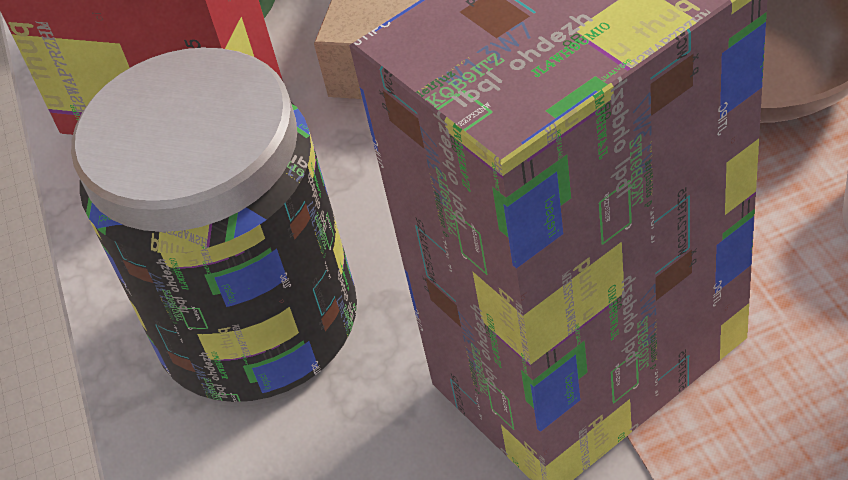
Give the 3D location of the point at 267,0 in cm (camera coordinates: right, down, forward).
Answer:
(-7.5, -11.5, 66.9)

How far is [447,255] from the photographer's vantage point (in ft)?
1.388

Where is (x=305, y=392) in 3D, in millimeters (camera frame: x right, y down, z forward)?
(-45, 58, 526)

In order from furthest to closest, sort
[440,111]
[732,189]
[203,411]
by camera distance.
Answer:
[203,411], [732,189], [440,111]

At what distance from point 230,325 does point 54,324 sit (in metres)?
1.346

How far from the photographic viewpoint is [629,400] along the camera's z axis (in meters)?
0.477

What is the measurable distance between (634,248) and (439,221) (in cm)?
6.0

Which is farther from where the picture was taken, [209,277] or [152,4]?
[152,4]

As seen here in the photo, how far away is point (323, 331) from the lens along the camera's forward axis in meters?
0.513

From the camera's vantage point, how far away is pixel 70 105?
0.619 m

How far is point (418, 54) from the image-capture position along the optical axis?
38.1 centimetres

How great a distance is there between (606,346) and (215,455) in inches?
6.26

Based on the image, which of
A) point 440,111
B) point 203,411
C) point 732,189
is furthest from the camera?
point 203,411

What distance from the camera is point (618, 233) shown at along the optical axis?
0.408 m

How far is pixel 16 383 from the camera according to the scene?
171.5cm

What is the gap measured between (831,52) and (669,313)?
192 millimetres

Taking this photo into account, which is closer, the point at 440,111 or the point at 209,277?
the point at 440,111

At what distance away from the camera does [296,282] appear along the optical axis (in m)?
0.486

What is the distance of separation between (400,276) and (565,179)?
19.0 cm

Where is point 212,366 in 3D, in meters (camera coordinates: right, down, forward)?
(-0.077, 0.046, 0.504)

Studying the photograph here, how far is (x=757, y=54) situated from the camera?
0.402 m

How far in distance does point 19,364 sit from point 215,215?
1368 millimetres
